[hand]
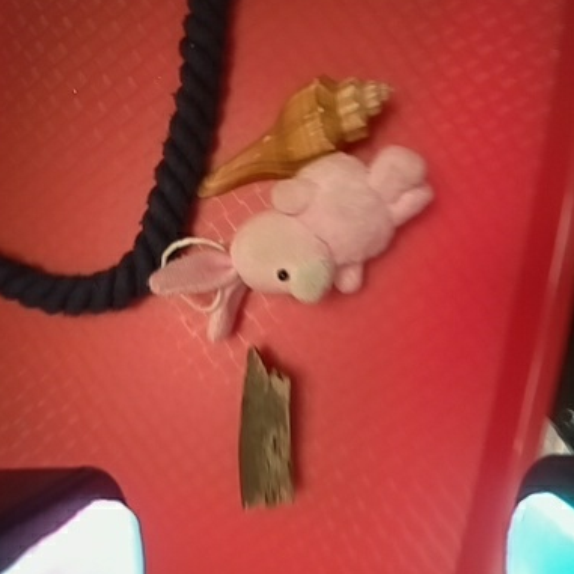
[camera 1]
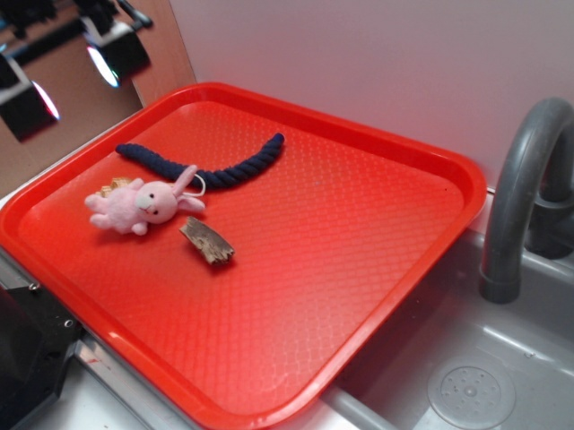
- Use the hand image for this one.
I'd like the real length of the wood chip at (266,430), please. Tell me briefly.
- Taking its longest dimension, the wood chip at (266,430) measures about 63 mm.
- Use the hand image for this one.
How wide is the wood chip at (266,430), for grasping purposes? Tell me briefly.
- The estimated width of the wood chip at (266,430) is 22 mm.
